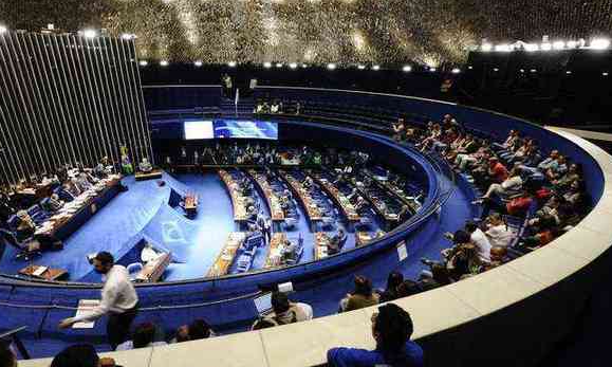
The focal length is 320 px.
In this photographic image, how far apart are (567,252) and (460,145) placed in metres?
8.89

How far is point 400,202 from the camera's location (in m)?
11.6

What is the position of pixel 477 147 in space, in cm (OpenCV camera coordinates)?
(560, -116, 1084)

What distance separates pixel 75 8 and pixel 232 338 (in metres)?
20.6

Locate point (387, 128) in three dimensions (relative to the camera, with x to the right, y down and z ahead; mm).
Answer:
(3810, -2573, 15387)

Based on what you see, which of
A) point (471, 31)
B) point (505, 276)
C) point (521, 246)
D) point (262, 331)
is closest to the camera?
point (262, 331)

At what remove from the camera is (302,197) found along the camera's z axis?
13.1 metres

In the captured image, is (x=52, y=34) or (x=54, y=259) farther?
(x=52, y=34)

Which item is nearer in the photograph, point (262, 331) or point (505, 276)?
point (262, 331)

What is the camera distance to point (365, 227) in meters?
11.3

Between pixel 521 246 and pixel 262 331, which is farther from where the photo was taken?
pixel 521 246

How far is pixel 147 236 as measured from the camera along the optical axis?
32.3 ft

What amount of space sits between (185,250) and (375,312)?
9.44 m

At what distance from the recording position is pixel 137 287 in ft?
16.6

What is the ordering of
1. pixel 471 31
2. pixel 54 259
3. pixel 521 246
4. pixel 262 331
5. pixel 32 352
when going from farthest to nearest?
pixel 471 31 → pixel 54 259 → pixel 521 246 → pixel 32 352 → pixel 262 331

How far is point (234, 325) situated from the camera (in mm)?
4966

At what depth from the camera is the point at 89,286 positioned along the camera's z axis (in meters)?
4.63

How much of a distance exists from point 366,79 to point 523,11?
24.3 feet

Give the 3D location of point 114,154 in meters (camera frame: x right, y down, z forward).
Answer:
(-9.11, -1.34, 14.74)

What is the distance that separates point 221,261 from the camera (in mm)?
8724

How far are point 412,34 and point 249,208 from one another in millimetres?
13753

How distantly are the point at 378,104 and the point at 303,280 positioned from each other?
13.2m

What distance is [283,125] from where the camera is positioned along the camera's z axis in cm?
1815
